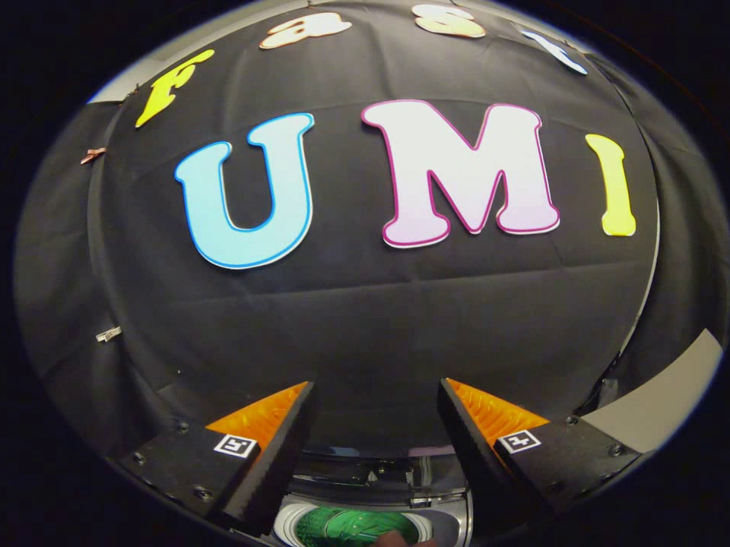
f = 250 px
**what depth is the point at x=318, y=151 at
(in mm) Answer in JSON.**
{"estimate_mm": 405}

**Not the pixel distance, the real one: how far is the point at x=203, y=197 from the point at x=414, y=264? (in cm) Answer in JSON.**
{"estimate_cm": 48.1}

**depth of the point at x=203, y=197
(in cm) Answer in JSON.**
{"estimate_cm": 43.9}

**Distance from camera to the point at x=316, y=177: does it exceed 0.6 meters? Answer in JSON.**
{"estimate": false}

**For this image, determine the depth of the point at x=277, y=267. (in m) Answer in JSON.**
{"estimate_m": 0.472}

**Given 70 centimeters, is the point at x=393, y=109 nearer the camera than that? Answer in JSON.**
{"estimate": true}

